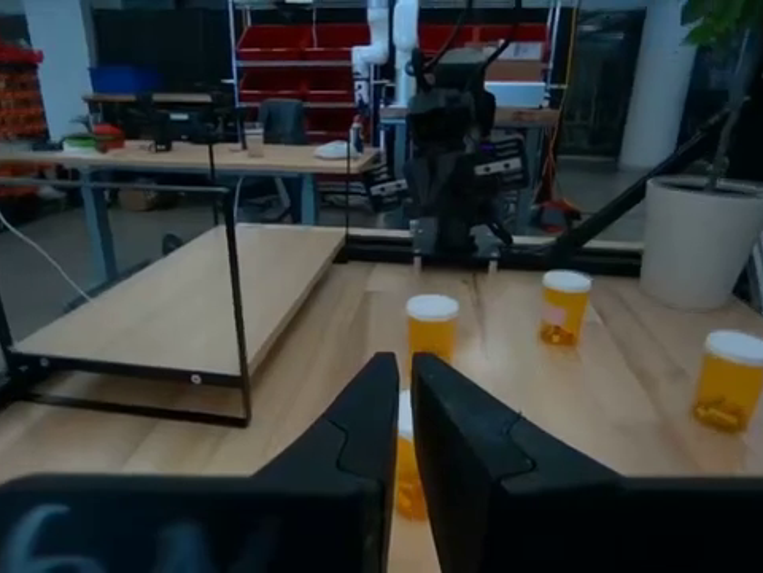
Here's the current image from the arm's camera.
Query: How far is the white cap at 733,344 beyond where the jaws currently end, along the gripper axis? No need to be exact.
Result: around 25 cm
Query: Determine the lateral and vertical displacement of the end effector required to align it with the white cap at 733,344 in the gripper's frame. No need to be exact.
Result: right: 27 cm, down: 11 cm
